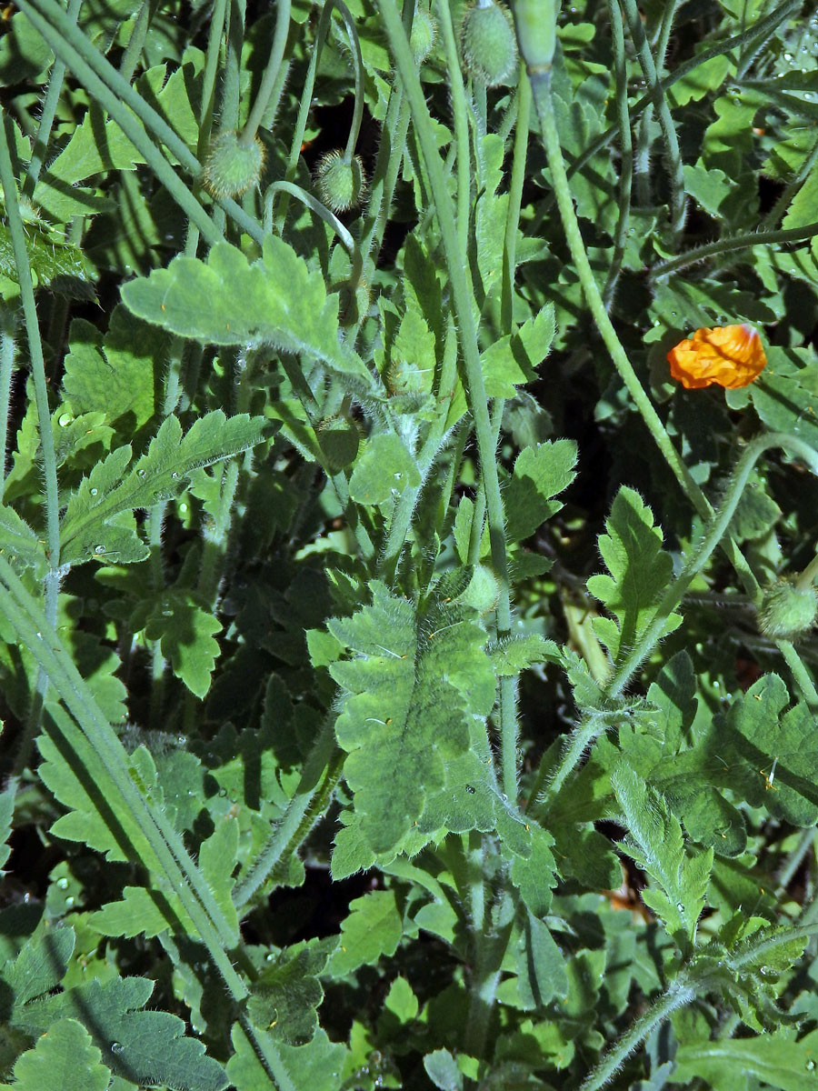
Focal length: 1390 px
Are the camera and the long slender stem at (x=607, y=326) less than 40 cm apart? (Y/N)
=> Y
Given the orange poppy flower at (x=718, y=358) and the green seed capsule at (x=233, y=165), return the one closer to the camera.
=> The green seed capsule
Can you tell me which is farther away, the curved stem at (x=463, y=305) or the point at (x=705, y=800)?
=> The point at (x=705, y=800)
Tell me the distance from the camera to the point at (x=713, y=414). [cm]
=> About 43 cm
